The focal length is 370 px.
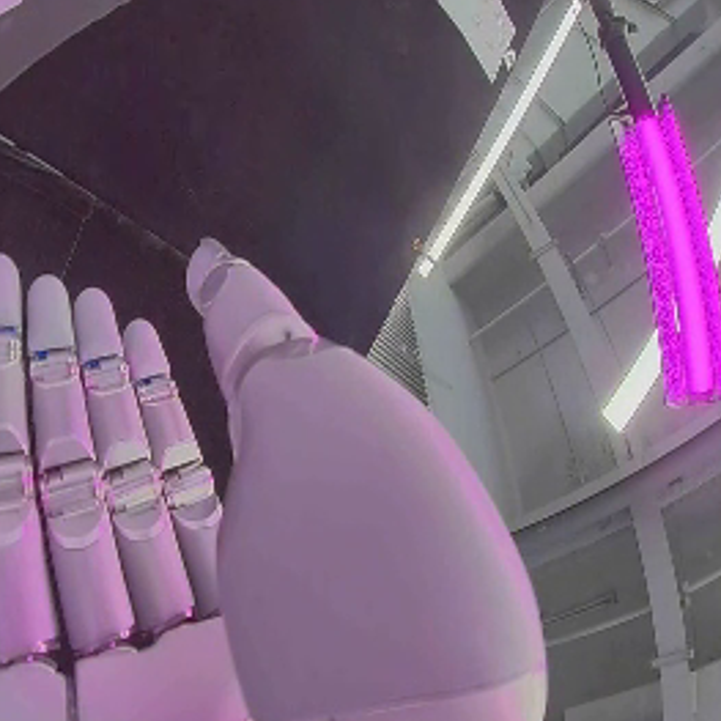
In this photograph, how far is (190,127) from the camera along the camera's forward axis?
707 mm

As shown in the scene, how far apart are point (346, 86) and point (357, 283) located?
0.449 meters

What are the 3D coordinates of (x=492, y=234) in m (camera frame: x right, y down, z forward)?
(1.219, -0.909, 3.292)

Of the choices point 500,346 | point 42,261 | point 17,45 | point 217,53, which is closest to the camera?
point 17,45

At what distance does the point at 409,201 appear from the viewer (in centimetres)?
110.3

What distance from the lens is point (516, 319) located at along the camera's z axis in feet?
10.364

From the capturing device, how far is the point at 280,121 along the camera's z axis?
2.665 ft

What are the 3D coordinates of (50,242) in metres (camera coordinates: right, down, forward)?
(-0.620, -0.213, 0.569)

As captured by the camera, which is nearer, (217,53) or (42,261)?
(42,261)

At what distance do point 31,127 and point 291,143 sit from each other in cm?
60.5

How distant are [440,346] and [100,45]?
92.19 inches

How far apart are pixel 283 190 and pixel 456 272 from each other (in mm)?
2911

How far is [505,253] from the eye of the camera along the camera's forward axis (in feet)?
10.859

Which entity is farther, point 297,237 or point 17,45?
point 297,237

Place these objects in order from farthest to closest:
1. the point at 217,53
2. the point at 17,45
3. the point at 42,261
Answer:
the point at 217,53 → the point at 42,261 → the point at 17,45

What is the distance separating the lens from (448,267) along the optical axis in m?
3.604

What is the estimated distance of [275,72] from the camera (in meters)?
0.754

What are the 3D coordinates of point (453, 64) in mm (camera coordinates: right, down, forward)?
(312, -702, 997)

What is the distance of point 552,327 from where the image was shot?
2.895 meters

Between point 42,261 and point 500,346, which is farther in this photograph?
point 500,346

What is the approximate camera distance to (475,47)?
1.006 m

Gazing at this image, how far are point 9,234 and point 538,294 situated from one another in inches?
133.50

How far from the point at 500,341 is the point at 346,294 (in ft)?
8.122
